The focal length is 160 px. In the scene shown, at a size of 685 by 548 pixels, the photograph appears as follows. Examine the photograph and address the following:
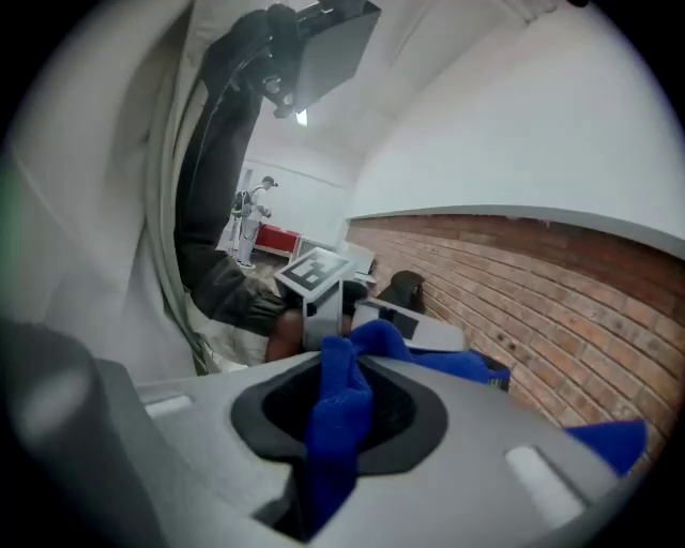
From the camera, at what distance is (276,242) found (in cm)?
326.9

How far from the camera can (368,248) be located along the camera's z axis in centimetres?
212.2

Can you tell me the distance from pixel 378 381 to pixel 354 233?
3061mm

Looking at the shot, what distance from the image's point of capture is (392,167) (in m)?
1.62

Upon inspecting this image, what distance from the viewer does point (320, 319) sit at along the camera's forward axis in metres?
0.12

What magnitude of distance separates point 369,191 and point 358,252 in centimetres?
118.0

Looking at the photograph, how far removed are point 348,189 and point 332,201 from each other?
0.46 meters

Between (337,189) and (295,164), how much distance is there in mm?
1170

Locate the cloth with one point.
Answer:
(337, 419)

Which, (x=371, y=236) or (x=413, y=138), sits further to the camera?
(x=371, y=236)

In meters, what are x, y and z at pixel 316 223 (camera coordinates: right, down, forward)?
(-0.611, -1.156, 3.597)

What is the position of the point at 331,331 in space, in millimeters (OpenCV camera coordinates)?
(-9, 45, 123)

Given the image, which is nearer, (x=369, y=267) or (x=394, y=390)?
(x=394, y=390)

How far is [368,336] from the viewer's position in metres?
0.10

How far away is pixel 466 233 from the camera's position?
28.98 inches

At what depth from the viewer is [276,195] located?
3412mm

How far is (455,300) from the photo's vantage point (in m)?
0.72

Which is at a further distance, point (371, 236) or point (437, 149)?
point (371, 236)
